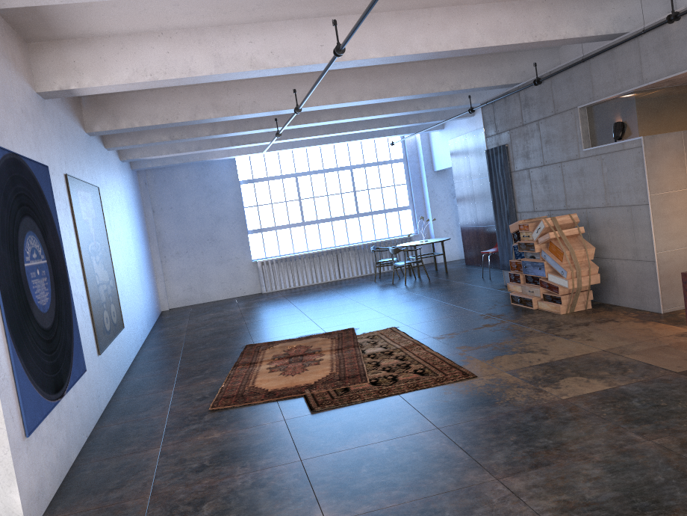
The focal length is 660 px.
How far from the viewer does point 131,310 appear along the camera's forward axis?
1117 centimetres

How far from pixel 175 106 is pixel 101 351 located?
3.88 metres

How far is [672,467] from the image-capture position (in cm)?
389

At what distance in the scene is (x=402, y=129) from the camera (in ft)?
54.2

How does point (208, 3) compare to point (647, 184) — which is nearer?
point (208, 3)

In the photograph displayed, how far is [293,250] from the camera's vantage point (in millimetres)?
17823

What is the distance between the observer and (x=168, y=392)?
7.87 metres

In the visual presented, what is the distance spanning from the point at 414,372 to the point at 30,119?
14.9 feet

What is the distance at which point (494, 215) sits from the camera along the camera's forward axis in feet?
39.5

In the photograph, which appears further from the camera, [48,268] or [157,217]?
[157,217]

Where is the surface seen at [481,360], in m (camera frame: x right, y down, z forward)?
(1.49, 1.10, 7.08)

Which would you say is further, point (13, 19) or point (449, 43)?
point (449, 43)

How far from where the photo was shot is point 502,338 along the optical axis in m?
7.93

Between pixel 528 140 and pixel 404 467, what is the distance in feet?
23.7

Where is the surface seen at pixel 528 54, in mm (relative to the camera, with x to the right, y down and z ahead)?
(3075, -3388, 10949)

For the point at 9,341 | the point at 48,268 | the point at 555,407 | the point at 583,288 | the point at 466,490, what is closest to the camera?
the point at 466,490

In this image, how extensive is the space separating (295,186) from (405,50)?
1036 cm

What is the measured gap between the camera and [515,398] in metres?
5.63

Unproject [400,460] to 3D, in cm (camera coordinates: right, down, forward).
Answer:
(41, 144, 468)

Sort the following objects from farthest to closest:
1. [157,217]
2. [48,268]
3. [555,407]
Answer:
[157,217] > [48,268] > [555,407]

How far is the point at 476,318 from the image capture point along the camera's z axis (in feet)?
31.0

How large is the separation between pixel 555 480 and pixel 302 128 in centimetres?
1112

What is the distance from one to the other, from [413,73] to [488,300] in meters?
3.86
